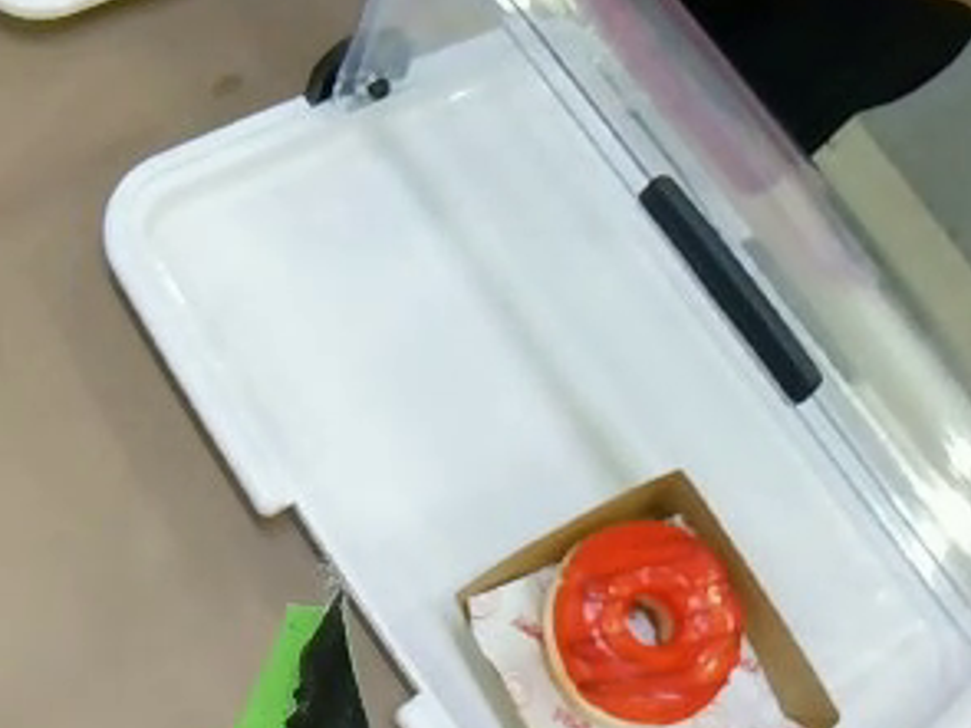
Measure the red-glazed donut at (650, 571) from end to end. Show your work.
True size ≈ 9.1 cm
Endpoints: (645, 522), (645, 723)
Size in the image = 723 - 522 = 201 px
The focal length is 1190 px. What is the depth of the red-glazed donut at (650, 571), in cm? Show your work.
Depth = focal length * true size / size in the image = 1190 * 9.1 / 201 = 53.9 cm
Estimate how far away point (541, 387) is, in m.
0.58
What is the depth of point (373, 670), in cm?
49.4
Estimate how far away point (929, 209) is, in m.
2.12
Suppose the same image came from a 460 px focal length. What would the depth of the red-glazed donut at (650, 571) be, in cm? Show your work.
Depth = focal length * true size / size in the image = 460 * 9.1 / 201 = 20.8 cm
